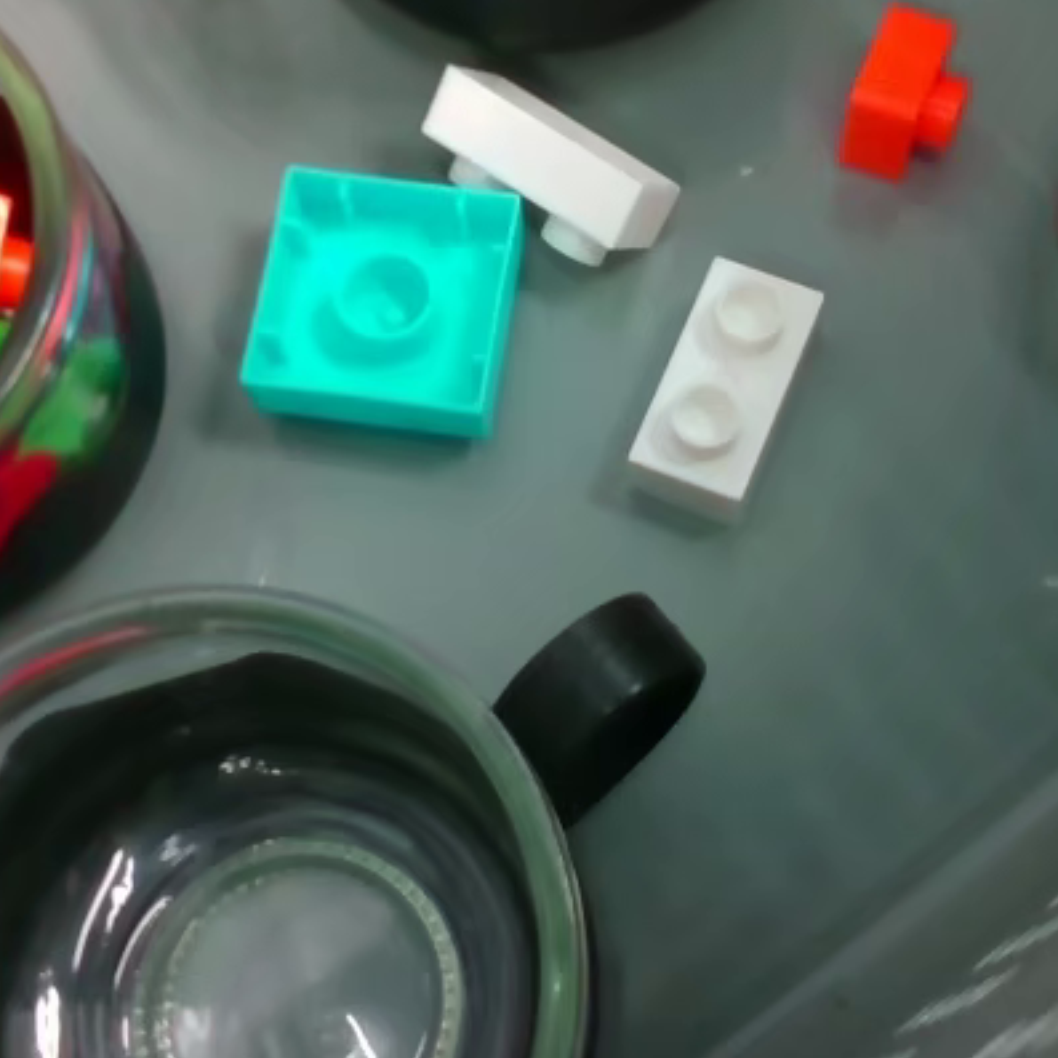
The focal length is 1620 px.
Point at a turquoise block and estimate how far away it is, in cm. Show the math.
Location: (382, 305)
Endpoints: (258, 283), (509, 319)
Span in the image = √((509 − 258)² + (319 − 283)²) = 254 px
Real span ≈ 3.2 cm
Distance from the camera = focal length × real span / span in the image = 1620 × 3.2 / 254 = 20.4 cm
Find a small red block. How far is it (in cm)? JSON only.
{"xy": [896, 89], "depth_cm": 21.4}
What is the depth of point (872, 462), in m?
0.21
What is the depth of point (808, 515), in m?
0.21
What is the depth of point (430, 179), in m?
0.23
